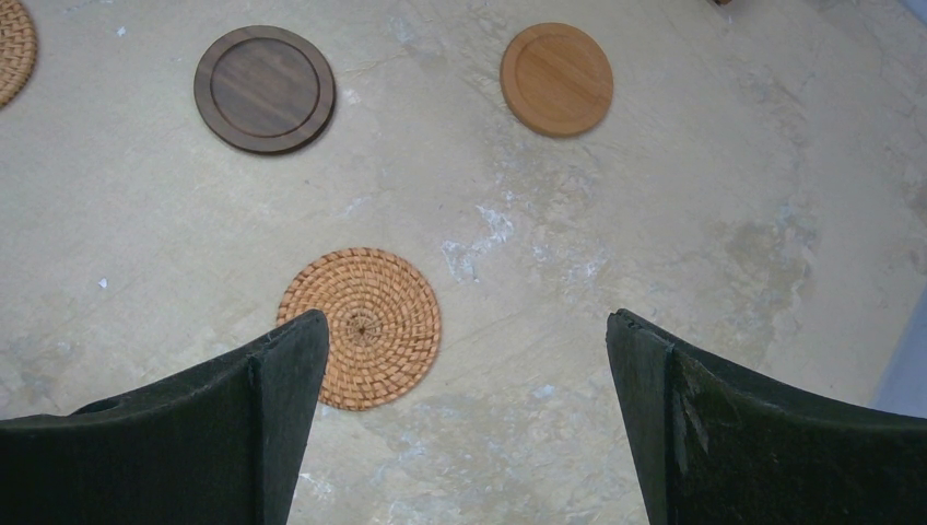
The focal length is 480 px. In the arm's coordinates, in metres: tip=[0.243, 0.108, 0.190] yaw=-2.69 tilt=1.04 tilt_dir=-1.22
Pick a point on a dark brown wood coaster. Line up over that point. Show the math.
Dark brown wood coaster: pixel (265, 79)
Spot straight below the gripper: (424, 326)
Error right in the image ≈ -0.111 m
Error up in the image ≈ 0.164 m
Image right, in the arm's axes = (cos(yaw), sin(yaw)) = (cos(-2.69), sin(-2.69)) = (-0.900, -0.436)
Image up, in the arm's axes = (-sin(yaw), cos(yaw)) = (0.436, -0.900)
Move = error right × image right + error up × image up = -0.111 × (-0.900, -0.436) + 0.164 × (0.436, -0.900) = (0.171, -0.099) m
Target = tip + move = (0.243, 0.108) + (0.171, -0.099) = (0.414, 0.009) m
Length of the move = √(0.171² + (-0.099)²) = 0.198 m
Already lined up (within 0.02 m)? 0.198 ≥ 0.02, so no
